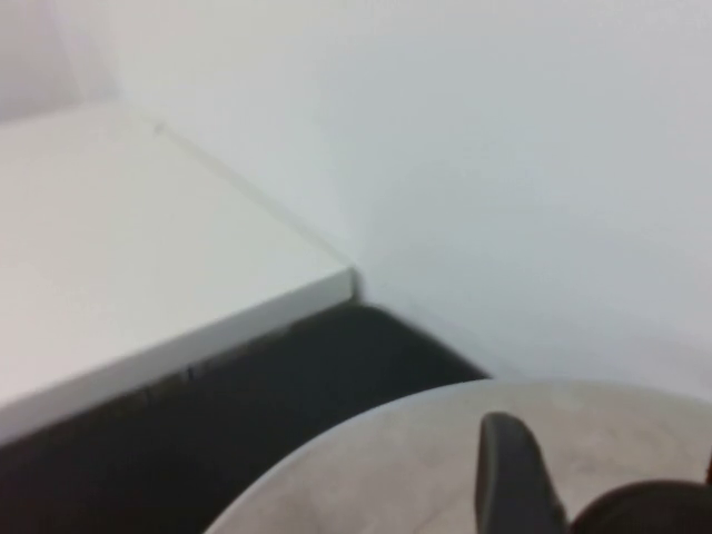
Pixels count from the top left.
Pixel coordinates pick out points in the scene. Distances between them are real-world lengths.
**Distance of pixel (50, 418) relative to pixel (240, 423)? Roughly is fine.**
117 mm

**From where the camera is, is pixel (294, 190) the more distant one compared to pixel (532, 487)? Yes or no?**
yes

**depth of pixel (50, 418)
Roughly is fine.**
416 mm

